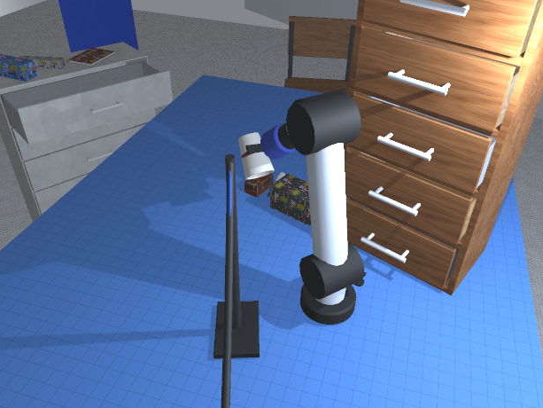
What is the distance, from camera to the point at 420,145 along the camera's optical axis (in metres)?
0.893

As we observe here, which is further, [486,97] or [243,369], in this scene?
[243,369]

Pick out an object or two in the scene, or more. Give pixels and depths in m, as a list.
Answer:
- cup (254, 159): 1.061 m
- box (291, 198): 1.195 m

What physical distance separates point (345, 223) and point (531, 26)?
16.90 inches

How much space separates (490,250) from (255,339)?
24.25 inches

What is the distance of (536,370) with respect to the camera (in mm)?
871

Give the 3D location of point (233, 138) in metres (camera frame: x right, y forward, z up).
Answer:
(-0.120, 1.554, 0.206)

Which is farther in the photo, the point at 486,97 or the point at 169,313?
the point at 169,313

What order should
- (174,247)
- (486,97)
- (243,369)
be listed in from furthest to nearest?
1. (174,247)
2. (243,369)
3. (486,97)

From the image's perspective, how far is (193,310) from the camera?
3.220 feet

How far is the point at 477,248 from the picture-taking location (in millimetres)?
1037

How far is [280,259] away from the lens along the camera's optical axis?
43.52 inches

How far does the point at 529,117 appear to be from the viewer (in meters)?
0.892

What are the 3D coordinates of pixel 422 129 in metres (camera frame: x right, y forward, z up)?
(0.276, 0.875, 0.135)

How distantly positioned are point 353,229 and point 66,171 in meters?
1.770

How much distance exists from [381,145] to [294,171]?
1.567ft

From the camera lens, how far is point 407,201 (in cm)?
96.9

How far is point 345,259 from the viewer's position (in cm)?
90.7
